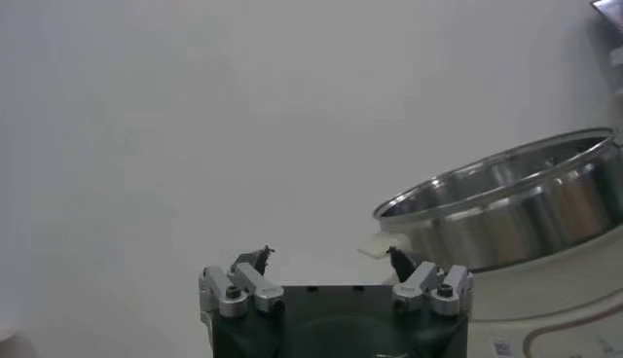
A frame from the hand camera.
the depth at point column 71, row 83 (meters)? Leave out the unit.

0.627

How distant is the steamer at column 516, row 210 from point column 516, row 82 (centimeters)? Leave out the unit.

64.8

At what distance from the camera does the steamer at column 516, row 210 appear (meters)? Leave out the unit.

0.286

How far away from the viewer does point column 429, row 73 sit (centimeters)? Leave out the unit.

74.8

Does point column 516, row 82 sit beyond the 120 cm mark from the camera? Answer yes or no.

no

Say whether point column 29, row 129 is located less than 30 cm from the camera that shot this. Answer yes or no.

no

